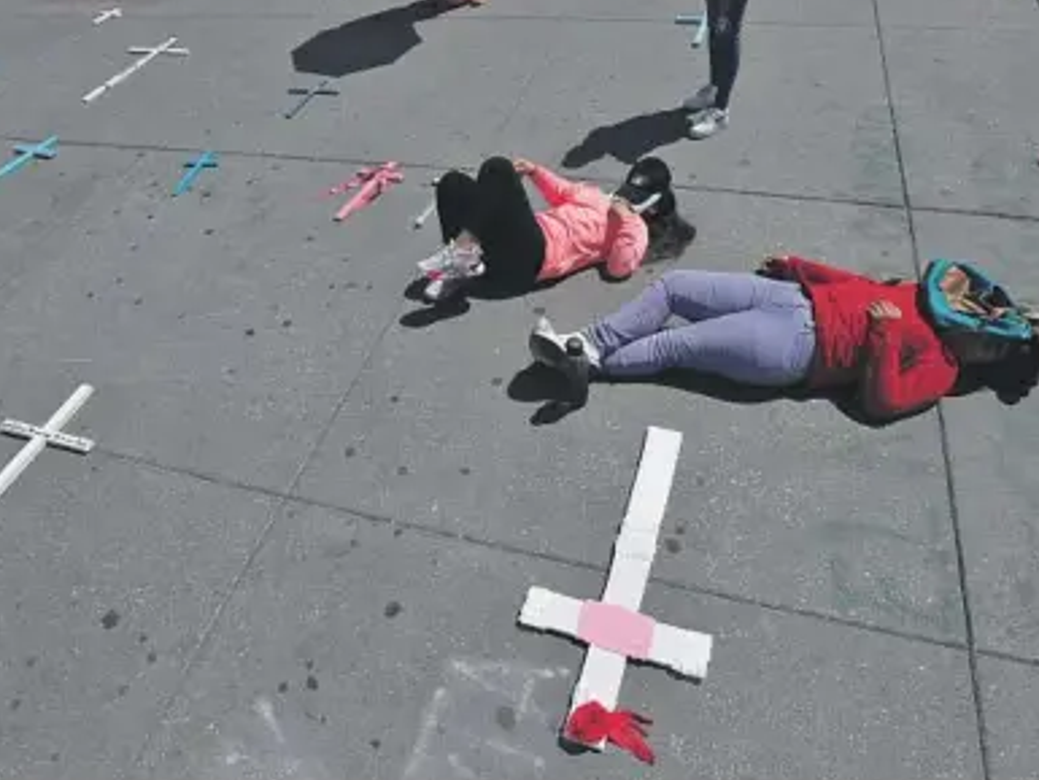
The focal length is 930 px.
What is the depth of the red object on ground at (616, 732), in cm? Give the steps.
Opposite edges: (563, 730), (654, 753)
Physical span ≈ 28.8 cm
Apparent span = √((654 − 563)² + (753 − 730)²) = 94 px
Distance from the camera = focal length × physical span / apparent span = 930 × 28.8 / 94 = 284.9 cm
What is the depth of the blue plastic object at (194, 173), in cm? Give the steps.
Opposite edges: (172, 192), (215, 154)
Physical span ≈ 35.1 cm
Apparent span = √((215 − 172)² + (192 − 154)²) = 57 px
Distance from the camera = focal length × physical span / apparent span = 930 × 35.1 / 57 = 572.7 cm
